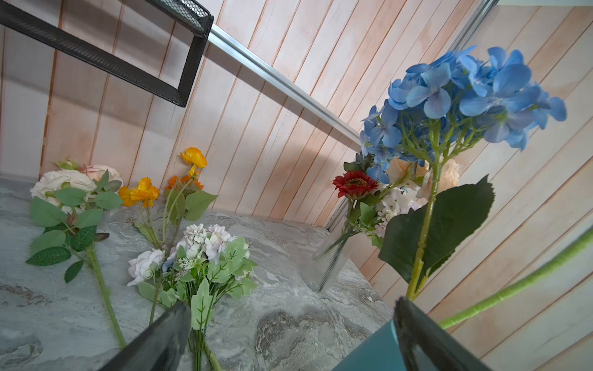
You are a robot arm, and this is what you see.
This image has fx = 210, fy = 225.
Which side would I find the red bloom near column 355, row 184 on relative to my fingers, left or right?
Right

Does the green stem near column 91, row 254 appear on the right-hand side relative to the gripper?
No

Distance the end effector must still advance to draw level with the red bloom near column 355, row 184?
Approx. 33.5 centimetres

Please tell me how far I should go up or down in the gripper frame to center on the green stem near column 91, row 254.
Down by 13.5 centimetres

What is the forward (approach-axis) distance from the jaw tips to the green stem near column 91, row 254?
Approx. 18.7 centimetres

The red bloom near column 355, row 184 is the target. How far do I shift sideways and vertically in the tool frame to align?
Right by 14.2 centimetres / down by 9.7 centimetres

